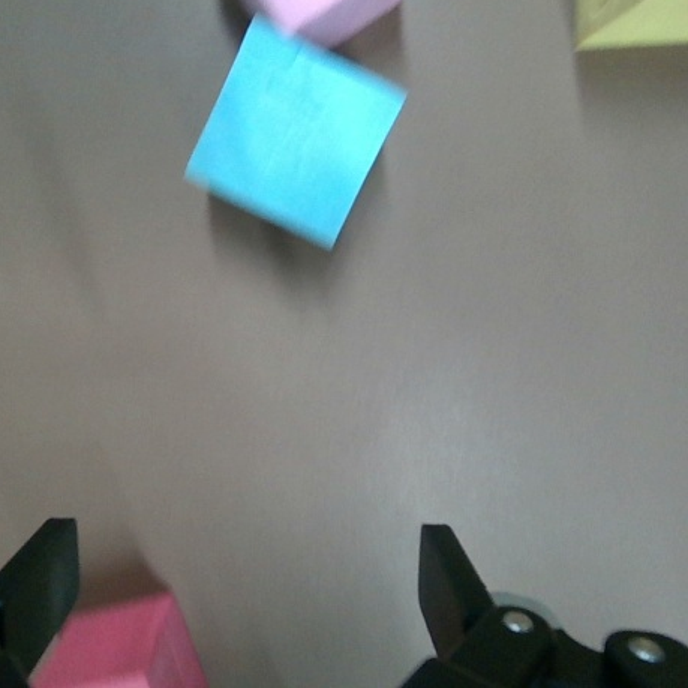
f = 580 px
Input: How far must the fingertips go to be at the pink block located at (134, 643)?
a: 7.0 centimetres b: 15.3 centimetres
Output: b
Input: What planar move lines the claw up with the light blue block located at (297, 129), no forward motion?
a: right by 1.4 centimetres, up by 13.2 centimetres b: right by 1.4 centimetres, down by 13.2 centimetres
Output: a
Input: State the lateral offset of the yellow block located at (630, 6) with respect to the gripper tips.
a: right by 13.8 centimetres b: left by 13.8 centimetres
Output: a
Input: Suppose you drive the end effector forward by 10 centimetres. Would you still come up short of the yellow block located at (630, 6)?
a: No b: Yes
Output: a
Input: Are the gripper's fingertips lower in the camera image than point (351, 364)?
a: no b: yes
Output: b
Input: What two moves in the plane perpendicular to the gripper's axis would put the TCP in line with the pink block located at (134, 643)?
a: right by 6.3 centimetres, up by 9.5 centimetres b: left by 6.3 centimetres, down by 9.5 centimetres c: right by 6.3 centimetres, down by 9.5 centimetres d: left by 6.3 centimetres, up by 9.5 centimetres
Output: b
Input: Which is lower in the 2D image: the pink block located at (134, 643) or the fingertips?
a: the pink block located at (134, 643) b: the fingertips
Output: a
